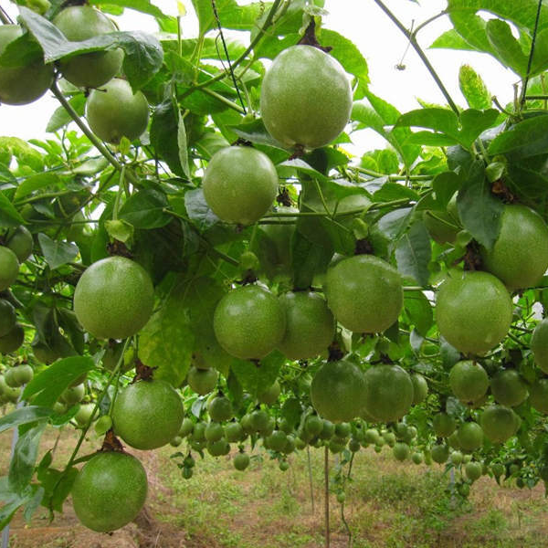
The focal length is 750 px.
Depth-wise, the green leaf seen at (128, 41) or point (351, 383): which comes first? Format: JSON
Answer: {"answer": "green leaf seen at (128, 41)"}
What's the additional depth of point (315, 260) compared with point (247, 193) in cm? A rough figure will do. Format: JSON
Answer: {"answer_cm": 13}
How far back from the lens is the green passion fruit seen at (305, 98) in cm? A rough figure will do. Format: JSON
Answer: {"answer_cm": 51}
I need to know if the dark green leaf seen at (535, 137) is closer than 30 cm to the camera. Format: JSON
Answer: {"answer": false}
Estimate, in the real 3D scene, the distance from the green leaf seen at (128, 41) to the dark green leaf seen at (535, 137). Use cm. A rough figure will do. Format: JSON
Answer: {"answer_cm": 29}
The green passion fruit seen at (305, 98) from point (351, 383), distance in cm? A rough figure will do. Format: JSON
Answer: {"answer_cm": 30}
